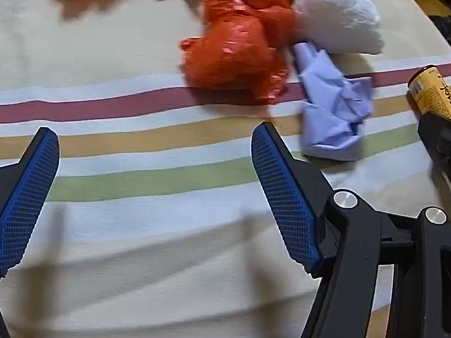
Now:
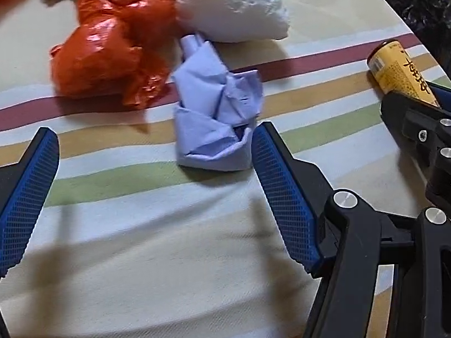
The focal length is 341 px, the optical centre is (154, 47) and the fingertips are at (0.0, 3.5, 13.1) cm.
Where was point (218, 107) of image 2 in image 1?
[337, 106]
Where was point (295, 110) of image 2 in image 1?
[382, 115]
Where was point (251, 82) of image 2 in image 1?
[365, 87]
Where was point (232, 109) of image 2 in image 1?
[348, 108]
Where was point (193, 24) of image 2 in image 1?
[308, 33]
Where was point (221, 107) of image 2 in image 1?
[339, 106]
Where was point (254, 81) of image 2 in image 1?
[367, 86]
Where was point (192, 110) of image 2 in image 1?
[320, 107]
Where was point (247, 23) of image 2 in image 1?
[354, 37]
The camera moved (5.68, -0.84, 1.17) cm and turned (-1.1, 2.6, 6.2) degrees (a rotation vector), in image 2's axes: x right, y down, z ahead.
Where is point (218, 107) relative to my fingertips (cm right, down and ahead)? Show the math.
Same point in image 1: (337, 106)
Lens distortion: too large to triangulate
Estimated depth ≈ 13.5 cm
Right of the camera = (x - centre x) · depth / focal length = (218 - 154) · 13.5 / 341 = 2.5 cm
Down from the camera = (y - centre y) · depth / focal length = (107 - 47) · 13.5 / 341 = 2.4 cm
From the fingertips = (right, down, depth) - fingertips = (2.5, 2.4, 13.5) - (0.0, 3.5, 13.1) = (2.5, -1.1, 0.4) cm
Would the fingertips close on that exact spot? maybe
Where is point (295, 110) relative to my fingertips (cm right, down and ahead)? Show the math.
Same point in image 1: (382, 115)
Lens distortion: too large to triangulate
Estimated depth ≈ 15.0 cm
Right of the camera ≈ 6.7 cm
Down from the camera ≈ 3.0 cm
From the fingertips = (right, down, depth) - fingertips = (6.7, 3.0, 15.0) - (0.0, 3.5, 13.1) = (6.7, -0.5, 1.9) cm
Would the fingertips close on that exact spot? no
